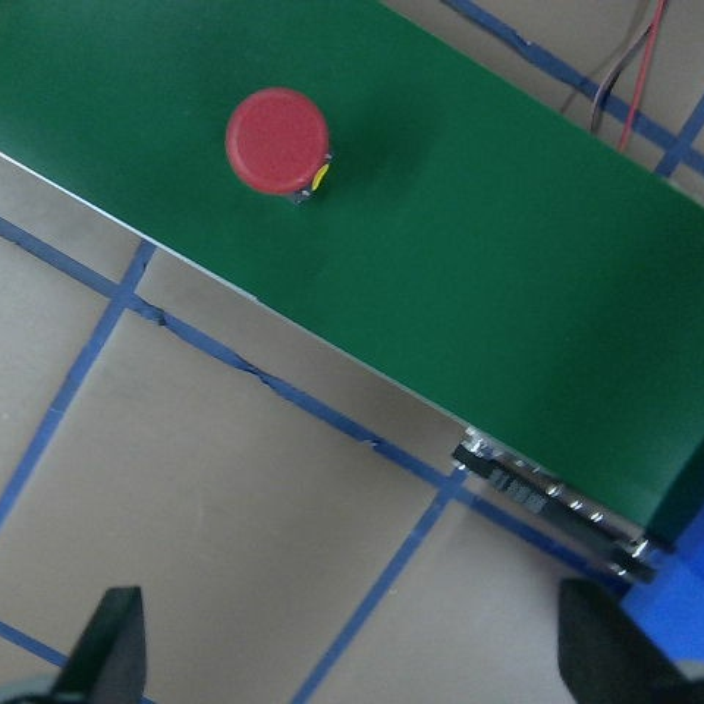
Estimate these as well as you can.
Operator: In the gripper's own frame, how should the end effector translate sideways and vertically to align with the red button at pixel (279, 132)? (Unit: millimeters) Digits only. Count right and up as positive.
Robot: -19, 130
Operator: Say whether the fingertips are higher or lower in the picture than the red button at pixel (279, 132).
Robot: lower
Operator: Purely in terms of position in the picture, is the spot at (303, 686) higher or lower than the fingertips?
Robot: lower
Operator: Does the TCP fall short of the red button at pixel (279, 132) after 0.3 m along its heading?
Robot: nope
